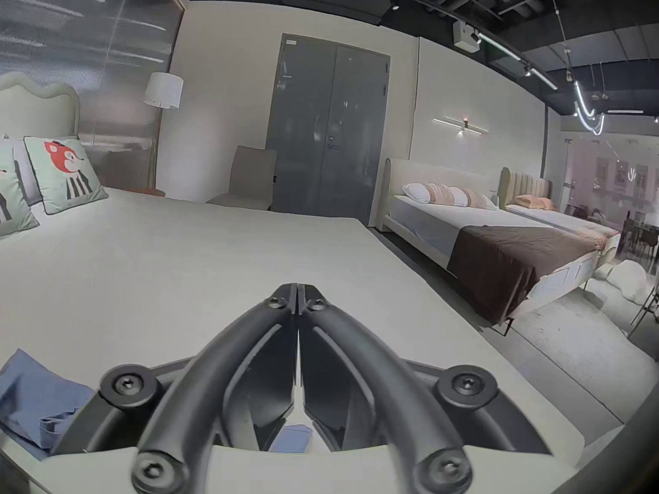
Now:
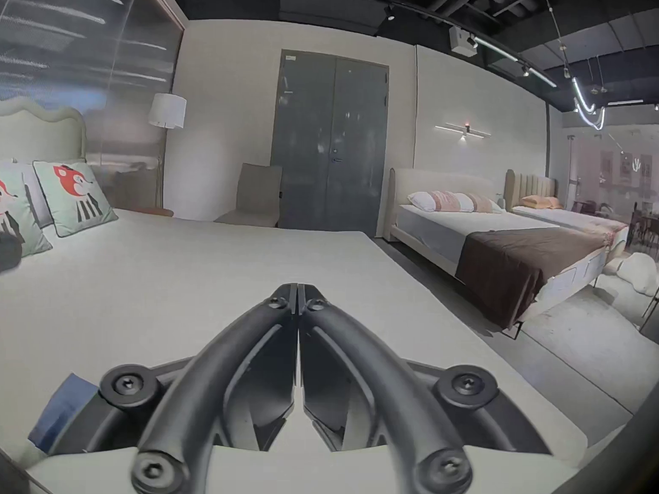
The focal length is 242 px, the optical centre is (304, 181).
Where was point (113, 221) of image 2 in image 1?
[102, 199]
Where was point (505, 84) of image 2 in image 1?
[506, 83]
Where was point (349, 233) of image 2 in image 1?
[344, 220]
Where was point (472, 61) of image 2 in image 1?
[474, 57]
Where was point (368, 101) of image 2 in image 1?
[367, 89]
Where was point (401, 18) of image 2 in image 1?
[405, 9]
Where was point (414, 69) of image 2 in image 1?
[416, 61]
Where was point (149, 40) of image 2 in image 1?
[148, 19]
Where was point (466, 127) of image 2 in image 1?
[464, 123]
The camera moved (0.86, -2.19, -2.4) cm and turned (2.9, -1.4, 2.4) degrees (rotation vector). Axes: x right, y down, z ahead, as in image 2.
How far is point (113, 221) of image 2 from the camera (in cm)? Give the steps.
Same point in image 1: (102, 199)
Lens distortion: too large to triangulate
Depth ≈ 103.7 cm
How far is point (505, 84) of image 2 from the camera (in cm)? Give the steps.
Same point in image 1: (506, 83)
Lens distortion: too large to triangulate
Depth ≈ 316.4 cm
